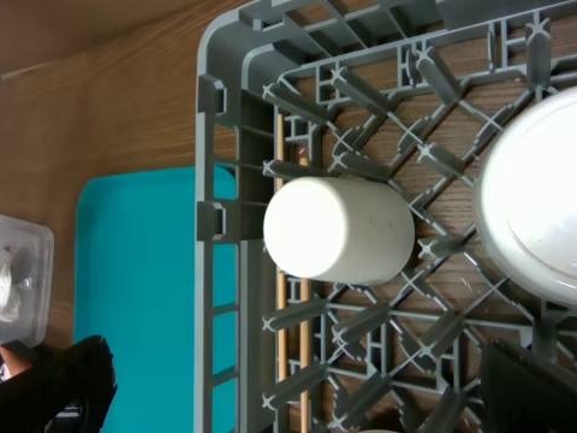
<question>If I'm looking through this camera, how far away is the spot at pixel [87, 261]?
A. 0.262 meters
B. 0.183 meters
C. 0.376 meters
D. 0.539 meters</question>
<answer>D. 0.539 meters</answer>
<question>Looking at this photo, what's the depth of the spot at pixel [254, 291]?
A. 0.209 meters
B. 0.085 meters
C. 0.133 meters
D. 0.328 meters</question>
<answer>D. 0.328 meters</answer>
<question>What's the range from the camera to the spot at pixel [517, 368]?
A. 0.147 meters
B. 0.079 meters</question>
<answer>B. 0.079 meters</answer>
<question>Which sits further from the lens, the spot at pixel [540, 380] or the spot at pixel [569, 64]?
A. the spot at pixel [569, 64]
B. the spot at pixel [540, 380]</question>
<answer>A. the spot at pixel [569, 64]</answer>
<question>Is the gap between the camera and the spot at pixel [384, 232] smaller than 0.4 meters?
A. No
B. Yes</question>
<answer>B. Yes</answer>
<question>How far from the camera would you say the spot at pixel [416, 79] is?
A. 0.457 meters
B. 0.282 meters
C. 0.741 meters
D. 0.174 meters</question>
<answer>B. 0.282 meters</answer>
